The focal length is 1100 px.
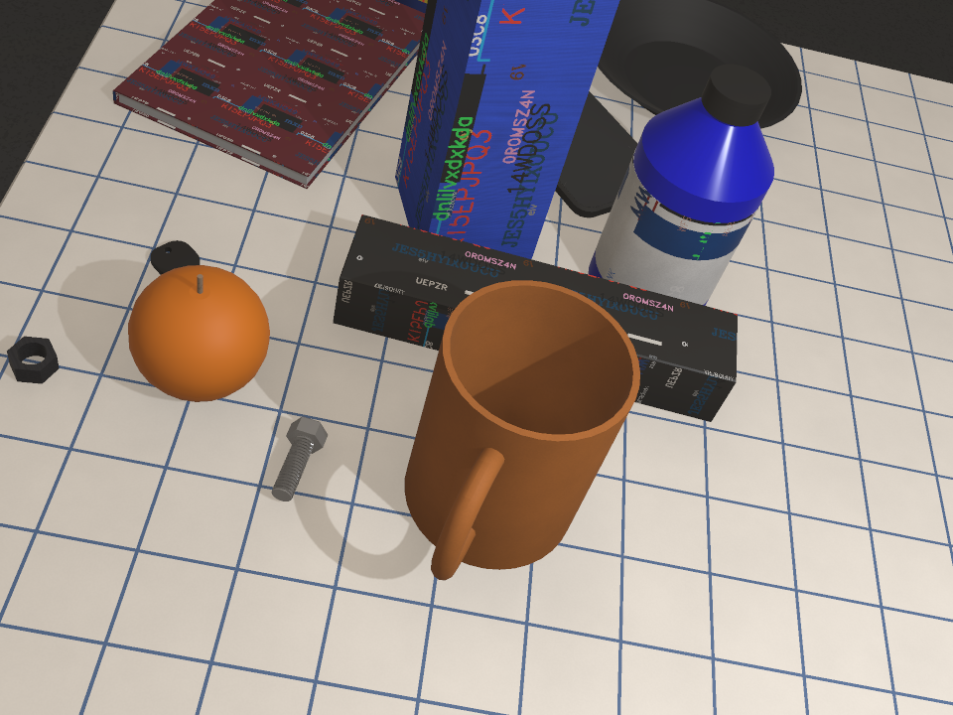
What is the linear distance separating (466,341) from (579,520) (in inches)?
4.31

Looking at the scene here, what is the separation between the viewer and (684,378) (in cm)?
55.2

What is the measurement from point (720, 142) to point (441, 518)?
0.729ft

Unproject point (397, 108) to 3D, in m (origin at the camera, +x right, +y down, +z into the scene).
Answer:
(-0.049, -0.154, 0.682)

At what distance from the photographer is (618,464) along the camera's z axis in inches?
21.51

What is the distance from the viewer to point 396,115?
0.68 m

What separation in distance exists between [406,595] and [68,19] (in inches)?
77.42

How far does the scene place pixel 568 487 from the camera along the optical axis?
0.45m

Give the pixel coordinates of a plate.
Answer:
(686,51)

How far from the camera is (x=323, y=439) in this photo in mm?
510

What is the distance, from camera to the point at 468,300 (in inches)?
17.79

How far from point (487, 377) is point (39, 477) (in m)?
0.20

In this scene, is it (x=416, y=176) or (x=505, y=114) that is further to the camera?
(x=416, y=176)

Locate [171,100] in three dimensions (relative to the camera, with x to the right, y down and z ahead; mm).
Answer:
(-175, -147, 631)

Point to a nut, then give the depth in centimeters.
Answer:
[32, 350], 51.5 centimeters

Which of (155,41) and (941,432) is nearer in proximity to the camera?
(941,432)

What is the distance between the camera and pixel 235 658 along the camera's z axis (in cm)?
44.8

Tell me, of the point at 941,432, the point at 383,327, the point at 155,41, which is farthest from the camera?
the point at 155,41

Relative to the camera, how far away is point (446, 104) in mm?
532
